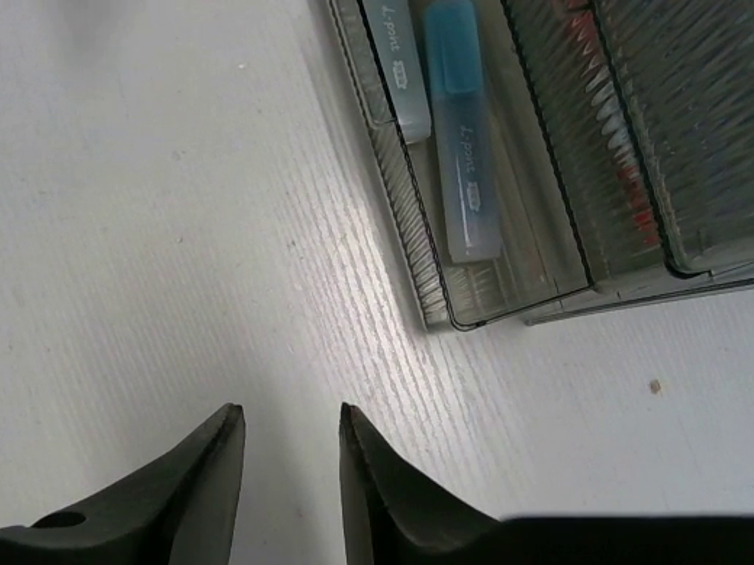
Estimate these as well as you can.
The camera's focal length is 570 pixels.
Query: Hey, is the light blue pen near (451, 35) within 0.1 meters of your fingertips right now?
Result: Nope
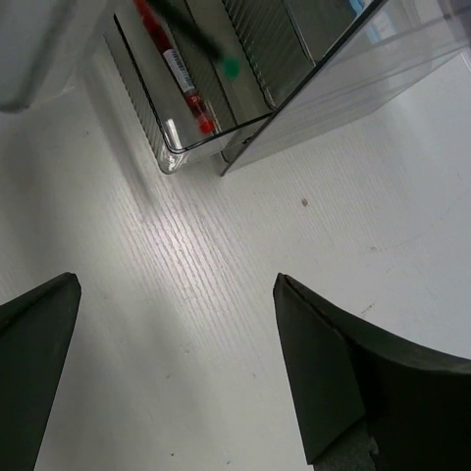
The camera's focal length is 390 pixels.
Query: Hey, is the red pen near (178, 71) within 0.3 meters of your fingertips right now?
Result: Yep
